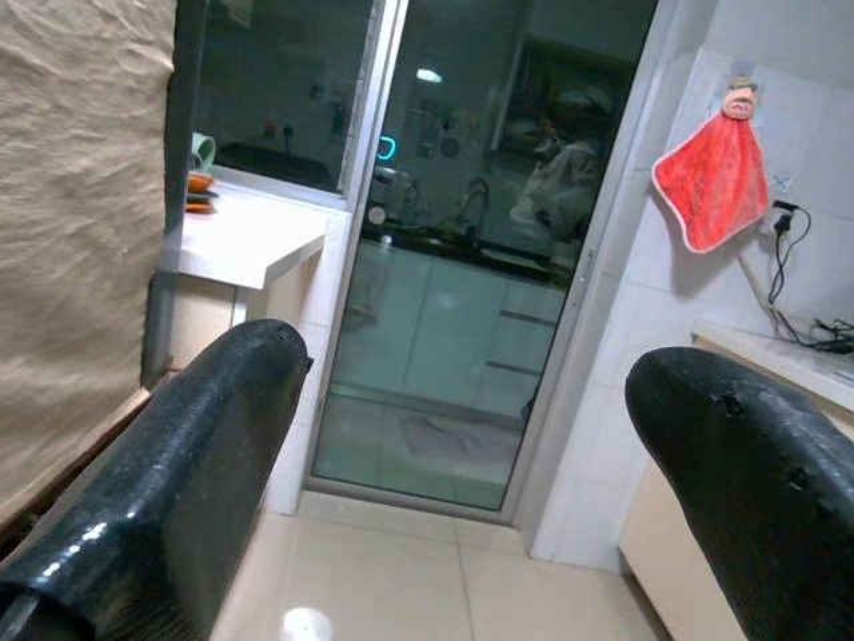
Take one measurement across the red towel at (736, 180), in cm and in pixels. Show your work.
Real size: about 21.5 cm
Endpoints: (692, 137), (765, 209)
Apparent size = sqrt((765 - 692)^2 + (209 - 137)^2) = 103 px
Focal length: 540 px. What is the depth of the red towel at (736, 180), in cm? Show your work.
Depth = focal length * real size / apparent size = 540 * 21.5 / 103 = 112.7 cm
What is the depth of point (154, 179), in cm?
45.7
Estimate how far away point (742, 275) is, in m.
1.206
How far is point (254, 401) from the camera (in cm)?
7.9
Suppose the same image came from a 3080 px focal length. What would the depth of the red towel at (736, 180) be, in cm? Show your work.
Depth = focal length * real size / apparent size = 3080 * 21.5 / 103 = 642.9 cm
